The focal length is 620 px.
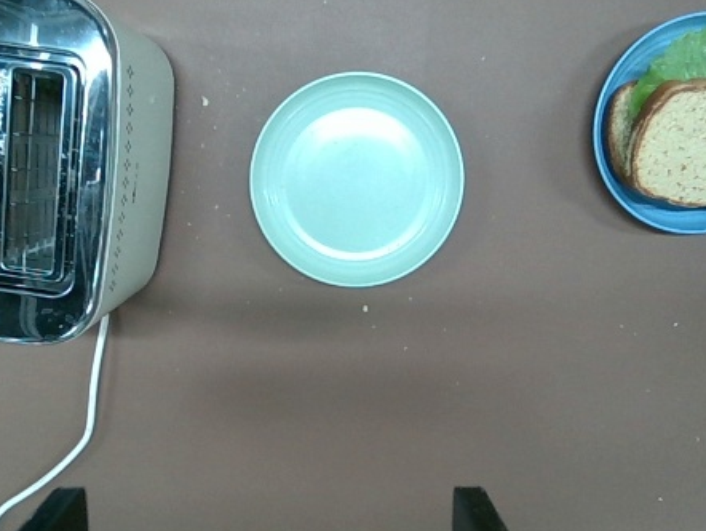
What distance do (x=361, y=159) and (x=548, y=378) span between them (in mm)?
295

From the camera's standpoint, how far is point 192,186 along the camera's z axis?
1.954 ft

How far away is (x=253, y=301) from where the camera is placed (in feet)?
2.030

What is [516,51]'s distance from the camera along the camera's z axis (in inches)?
23.21

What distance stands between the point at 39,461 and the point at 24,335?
28.4cm

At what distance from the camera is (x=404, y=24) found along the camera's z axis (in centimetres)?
57.9

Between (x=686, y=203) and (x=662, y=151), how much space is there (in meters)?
0.060

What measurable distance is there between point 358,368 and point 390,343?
0.042m

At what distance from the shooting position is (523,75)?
1.948 feet

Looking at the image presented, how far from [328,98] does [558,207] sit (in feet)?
0.812

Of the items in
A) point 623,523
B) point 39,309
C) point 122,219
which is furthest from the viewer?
point 623,523

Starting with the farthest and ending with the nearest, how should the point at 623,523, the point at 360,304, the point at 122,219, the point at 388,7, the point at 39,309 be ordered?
the point at 623,523
the point at 360,304
the point at 388,7
the point at 122,219
the point at 39,309

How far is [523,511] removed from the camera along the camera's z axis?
673mm

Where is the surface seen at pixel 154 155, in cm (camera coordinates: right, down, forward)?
(-16.9, -9.3, 51.5)

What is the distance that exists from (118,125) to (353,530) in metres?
0.486

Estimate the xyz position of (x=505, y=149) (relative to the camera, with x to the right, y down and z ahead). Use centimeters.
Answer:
(14.6, -11.1, 60.5)

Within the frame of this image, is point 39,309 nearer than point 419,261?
Yes

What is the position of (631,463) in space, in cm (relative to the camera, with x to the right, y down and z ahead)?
(29.2, 20.8, 66.8)

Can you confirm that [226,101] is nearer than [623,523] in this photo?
Yes

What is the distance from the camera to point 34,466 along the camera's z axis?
2.097ft

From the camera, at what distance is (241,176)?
1.957 ft

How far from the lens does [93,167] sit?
0.408 meters

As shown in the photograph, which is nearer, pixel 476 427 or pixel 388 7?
pixel 388 7
